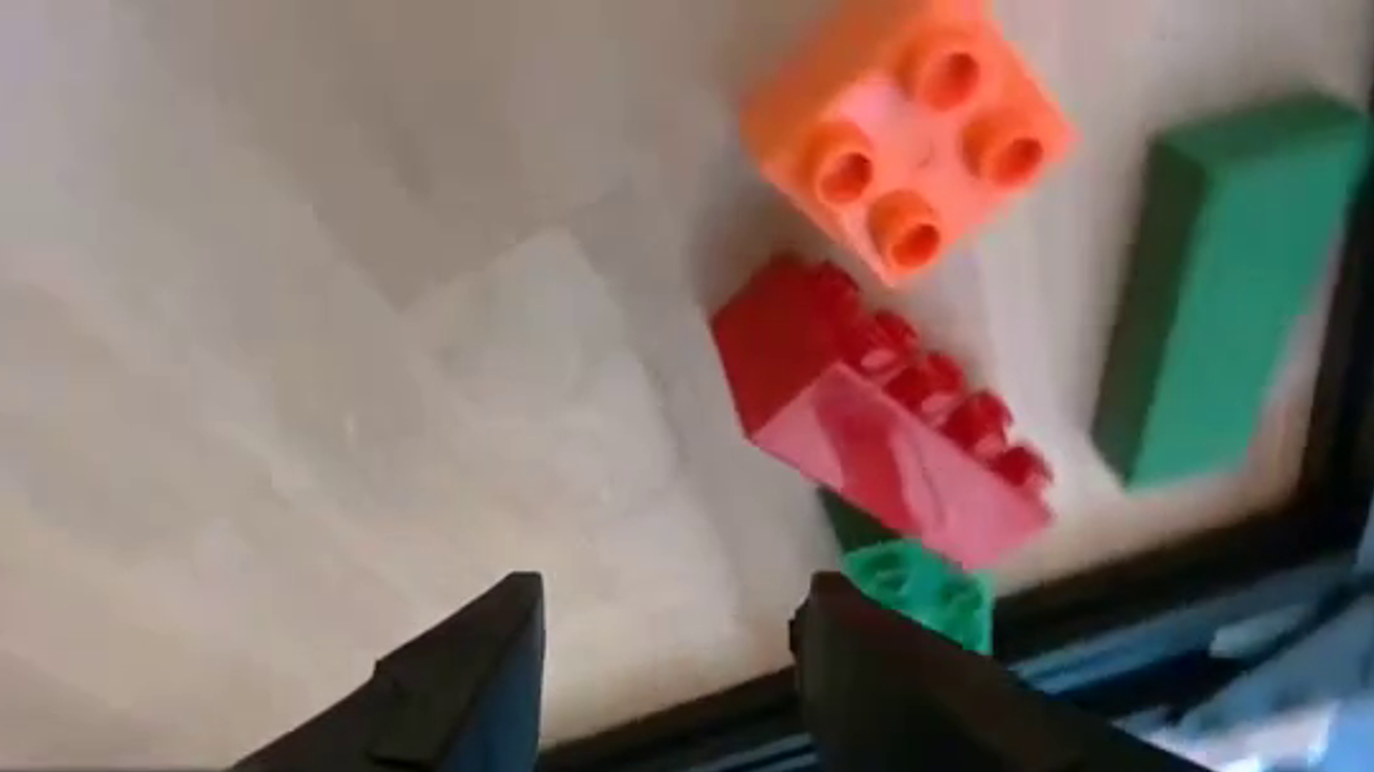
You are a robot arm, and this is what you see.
Q: i wonder if the long green block at (1227, 280) is wider than 2 cm
Write 1 for yes and 0 for no.
A: 1
Q: farther from camera: the red block at (877, 420) or the orange four-stud block at (907, 133)?
A: red block
Q: What's the length of the vector from the orange four-stud block at (907, 133) to the long green block at (1227, 280)? [cm] No need to be exact. Leave out the unit.
A: 7
Q: Guess the length of the long green block at (1227, 280). [cm] No need to be exact. Leave out the unit.
A: 8
